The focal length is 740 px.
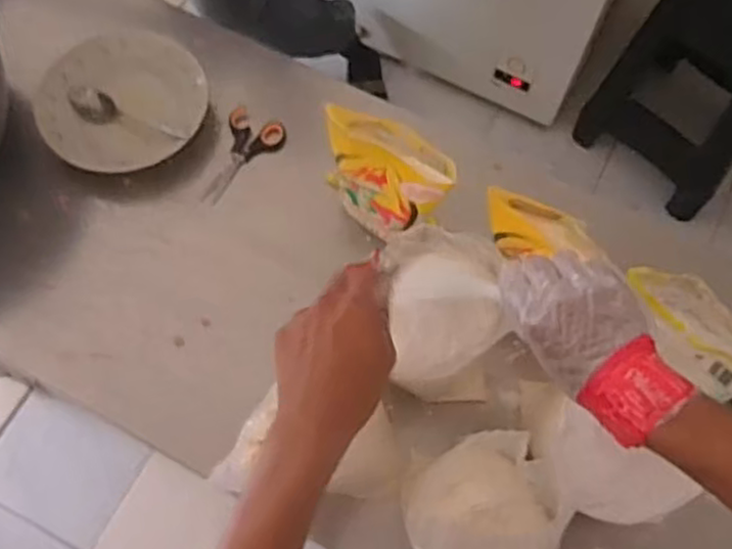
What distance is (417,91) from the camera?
192.5 cm

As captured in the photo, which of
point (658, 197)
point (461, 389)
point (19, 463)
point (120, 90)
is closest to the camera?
point (461, 389)

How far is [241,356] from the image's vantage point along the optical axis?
0.800 metres

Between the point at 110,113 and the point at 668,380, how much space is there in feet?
2.278

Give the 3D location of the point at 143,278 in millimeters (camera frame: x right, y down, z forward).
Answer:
(-249, 5, 827)

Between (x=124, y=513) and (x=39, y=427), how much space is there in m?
0.255

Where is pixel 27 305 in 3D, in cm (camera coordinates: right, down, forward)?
(-37.8, 3.4, 82.4)

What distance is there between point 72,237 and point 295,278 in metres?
0.262

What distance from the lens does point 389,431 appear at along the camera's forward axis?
27.97 inches

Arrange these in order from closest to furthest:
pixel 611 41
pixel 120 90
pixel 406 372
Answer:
pixel 406 372, pixel 120 90, pixel 611 41

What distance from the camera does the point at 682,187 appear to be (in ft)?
5.595

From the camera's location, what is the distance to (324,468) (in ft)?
1.597

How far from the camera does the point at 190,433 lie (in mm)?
751

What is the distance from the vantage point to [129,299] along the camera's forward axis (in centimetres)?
82.1

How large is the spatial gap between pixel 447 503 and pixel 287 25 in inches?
50.16

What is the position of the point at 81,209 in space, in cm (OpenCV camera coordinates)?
(-33.0, -7.6, 85.5)

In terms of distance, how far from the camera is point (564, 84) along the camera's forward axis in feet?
5.574

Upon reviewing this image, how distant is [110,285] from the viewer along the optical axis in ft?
2.713

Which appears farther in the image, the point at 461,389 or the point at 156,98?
the point at 156,98

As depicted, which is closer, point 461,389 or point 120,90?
point 461,389

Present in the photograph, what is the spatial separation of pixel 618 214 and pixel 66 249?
1.410 m

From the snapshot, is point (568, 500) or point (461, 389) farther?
point (461, 389)

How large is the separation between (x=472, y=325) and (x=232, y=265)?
0.315 meters
